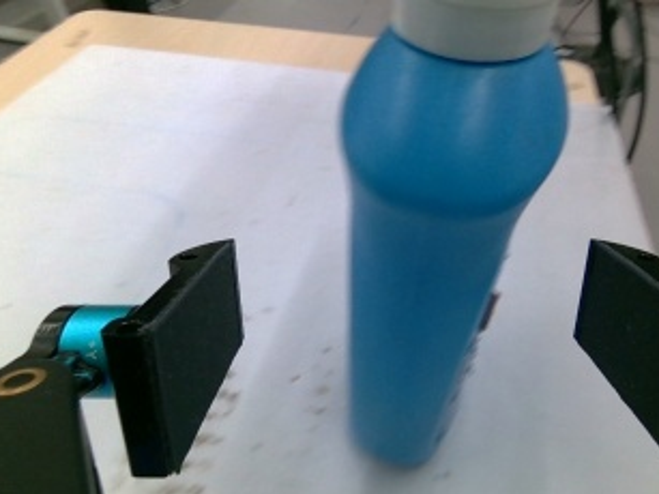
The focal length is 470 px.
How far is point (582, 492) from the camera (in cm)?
19.9
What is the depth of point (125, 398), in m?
0.07
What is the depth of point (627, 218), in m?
0.31
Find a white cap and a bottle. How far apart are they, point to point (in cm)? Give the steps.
White cap: at (462, 28), depth: about 8.6 cm
Bottle: at (454, 121), depth: about 9.0 cm
Gap across the image: about 1.6 cm
Depth gap = 9.0 - 8.6 = 0.4 cm
Distance = sqrt(gap across the image^2 + depth gap^2) = sqrt(1.6^2 + 0.4^2) = 1.6 cm
